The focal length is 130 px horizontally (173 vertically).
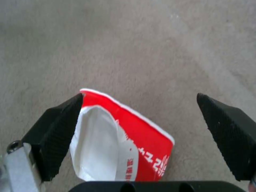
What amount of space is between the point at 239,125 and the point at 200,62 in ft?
0.634

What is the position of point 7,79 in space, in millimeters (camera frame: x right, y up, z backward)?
(-226, 24, -242)

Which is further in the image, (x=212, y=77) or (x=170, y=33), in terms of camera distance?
(x=170, y=33)

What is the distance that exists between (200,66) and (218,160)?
0.408 feet

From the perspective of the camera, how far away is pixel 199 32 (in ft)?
0.906

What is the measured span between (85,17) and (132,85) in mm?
170

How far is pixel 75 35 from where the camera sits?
275 mm

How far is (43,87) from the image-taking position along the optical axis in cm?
23.7

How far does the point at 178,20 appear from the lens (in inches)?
11.42

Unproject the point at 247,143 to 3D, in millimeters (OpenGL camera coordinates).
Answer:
(64, -19, -71)

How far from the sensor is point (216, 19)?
0.293m

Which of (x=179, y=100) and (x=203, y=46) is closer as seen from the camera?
(x=179, y=100)

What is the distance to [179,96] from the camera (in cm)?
22.2

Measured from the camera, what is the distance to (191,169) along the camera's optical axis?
181 mm

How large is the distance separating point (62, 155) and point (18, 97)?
0.682ft

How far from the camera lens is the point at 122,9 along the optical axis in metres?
0.305

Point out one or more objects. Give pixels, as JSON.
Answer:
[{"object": "cup", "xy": [120, 141]}]

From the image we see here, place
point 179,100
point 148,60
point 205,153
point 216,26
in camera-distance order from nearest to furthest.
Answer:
point 205,153 → point 179,100 → point 148,60 → point 216,26
